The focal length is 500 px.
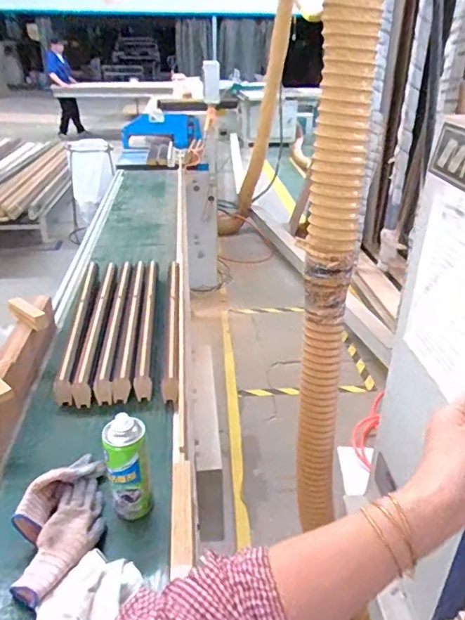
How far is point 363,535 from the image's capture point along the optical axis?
0.365 metres

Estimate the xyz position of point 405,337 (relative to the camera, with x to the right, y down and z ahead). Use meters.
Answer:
(0.315, 0.050, 0.902)

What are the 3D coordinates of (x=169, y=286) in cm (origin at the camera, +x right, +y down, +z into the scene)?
(-17.6, -6.6, 138.4)

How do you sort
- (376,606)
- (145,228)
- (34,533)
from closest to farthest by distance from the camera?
(34,533) → (376,606) → (145,228)

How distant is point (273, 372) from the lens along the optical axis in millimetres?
2508

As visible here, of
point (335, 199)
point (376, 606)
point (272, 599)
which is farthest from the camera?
point (335, 199)

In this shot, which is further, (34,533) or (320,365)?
(320,365)

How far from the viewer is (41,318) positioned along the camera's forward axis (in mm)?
1128

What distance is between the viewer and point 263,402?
2287 mm

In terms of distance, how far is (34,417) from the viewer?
3.419ft

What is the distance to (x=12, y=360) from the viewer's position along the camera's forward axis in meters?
1.009

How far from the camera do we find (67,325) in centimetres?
127.4

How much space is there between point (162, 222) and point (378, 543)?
173.8cm

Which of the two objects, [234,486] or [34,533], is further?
[234,486]

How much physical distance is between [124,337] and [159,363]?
139 mm

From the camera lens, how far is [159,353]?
1.133 m

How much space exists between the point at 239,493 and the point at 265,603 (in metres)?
1.805

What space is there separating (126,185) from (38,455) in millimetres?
1721

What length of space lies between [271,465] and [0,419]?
4.176ft

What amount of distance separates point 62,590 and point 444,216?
30.13 inches

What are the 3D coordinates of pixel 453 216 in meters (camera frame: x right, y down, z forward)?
(0.327, -0.138, 0.733)

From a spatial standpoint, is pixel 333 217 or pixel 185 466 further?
pixel 333 217

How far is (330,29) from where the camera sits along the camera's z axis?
3.402 ft
